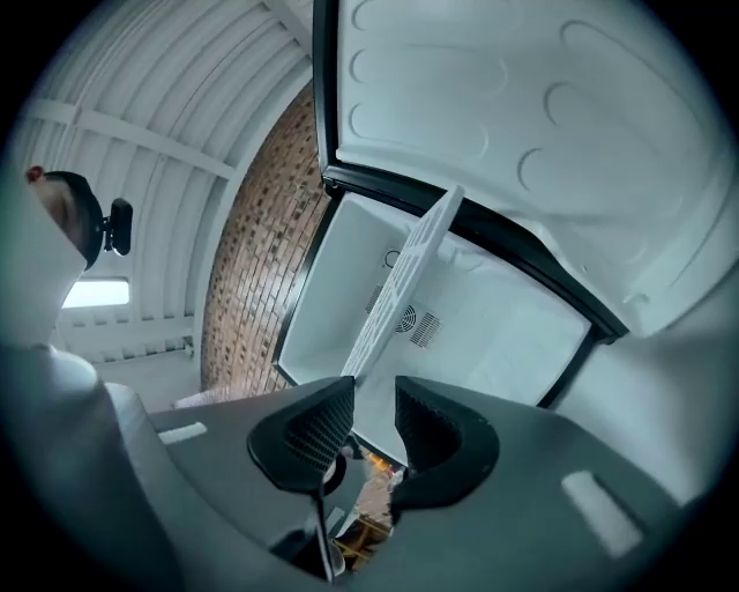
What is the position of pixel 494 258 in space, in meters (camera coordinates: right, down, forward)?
(0.153, -0.043, 0.189)

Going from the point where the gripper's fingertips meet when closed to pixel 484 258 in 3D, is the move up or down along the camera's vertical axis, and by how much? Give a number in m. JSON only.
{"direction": "up", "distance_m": 0.098}

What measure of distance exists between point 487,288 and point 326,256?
0.36m

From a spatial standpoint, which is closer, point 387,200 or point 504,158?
point 504,158

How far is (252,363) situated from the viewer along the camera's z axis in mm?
899

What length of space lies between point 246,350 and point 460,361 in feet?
3.77

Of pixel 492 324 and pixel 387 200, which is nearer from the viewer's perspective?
pixel 387 200

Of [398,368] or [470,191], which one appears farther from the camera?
[398,368]

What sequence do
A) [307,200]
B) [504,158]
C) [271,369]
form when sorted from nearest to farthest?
1. [504,158]
2. [307,200]
3. [271,369]

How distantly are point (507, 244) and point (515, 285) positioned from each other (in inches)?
4.04

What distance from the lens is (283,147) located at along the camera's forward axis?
79.7cm

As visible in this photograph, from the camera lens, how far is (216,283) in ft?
3.40

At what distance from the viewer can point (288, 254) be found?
76.5cm

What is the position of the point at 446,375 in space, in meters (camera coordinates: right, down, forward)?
(0.191, 0.213, 0.405)

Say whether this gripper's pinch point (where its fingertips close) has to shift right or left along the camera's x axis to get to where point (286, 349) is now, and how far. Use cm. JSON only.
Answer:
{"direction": "left", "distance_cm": 17.2}

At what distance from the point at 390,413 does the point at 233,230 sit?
1.34 m

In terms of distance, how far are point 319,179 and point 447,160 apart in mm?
773

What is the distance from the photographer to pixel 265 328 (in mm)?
837

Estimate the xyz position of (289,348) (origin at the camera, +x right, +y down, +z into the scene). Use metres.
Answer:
(-0.174, 0.117, 0.334)

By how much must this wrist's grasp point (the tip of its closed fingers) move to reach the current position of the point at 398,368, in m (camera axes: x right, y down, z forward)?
(0.079, 0.153, 0.341)

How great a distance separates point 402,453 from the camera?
0.26 m

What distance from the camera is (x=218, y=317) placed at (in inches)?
40.78

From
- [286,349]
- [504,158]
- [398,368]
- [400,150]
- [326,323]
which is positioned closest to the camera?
[504,158]

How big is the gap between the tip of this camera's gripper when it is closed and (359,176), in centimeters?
20.8

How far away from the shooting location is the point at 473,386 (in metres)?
0.36

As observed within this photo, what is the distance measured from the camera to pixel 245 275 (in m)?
0.89

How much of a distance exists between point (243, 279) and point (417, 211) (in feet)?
3.58
